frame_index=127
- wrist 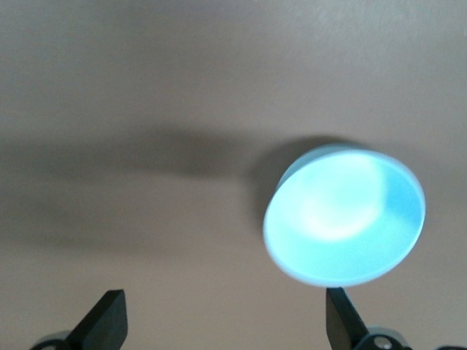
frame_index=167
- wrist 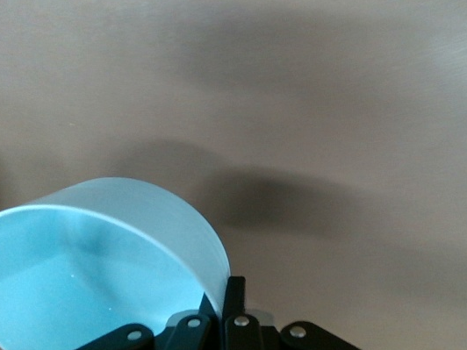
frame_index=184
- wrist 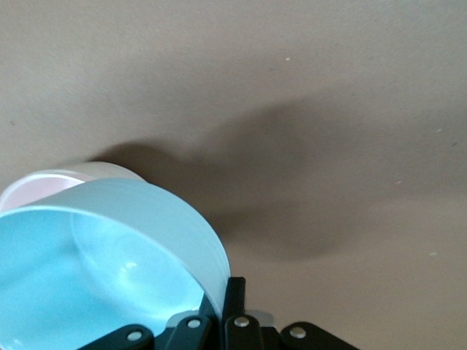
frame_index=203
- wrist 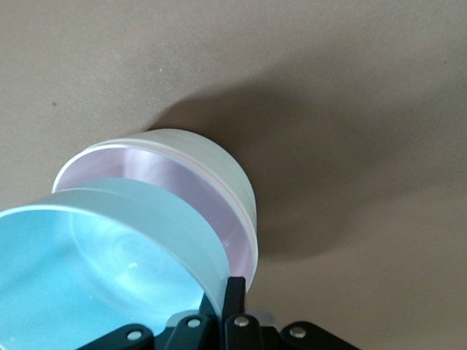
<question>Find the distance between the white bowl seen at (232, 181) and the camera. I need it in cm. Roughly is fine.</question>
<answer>Close to 18 centimetres.</answer>
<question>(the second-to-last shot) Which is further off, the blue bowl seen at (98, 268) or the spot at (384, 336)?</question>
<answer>The more distant is the spot at (384, 336).</answer>
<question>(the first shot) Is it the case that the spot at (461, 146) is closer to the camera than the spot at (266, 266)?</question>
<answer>yes</answer>
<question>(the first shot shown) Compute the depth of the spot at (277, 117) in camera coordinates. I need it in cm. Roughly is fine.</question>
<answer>Around 27 centimetres.</answer>
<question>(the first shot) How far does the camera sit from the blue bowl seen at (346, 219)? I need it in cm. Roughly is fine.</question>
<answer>29 centimetres.</answer>
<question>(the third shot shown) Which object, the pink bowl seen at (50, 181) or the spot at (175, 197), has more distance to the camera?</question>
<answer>The pink bowl seen at (50, 181) sits farther back.</answer>
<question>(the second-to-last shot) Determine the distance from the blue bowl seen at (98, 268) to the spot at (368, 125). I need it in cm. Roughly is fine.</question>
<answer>approx 18 centimetres</answer>
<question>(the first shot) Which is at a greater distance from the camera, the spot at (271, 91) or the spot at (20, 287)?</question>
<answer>The spot at (20, 287), I'd say.</answer>
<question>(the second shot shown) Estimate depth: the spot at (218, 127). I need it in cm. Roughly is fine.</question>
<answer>Maybe 22 centimetres.</answer>
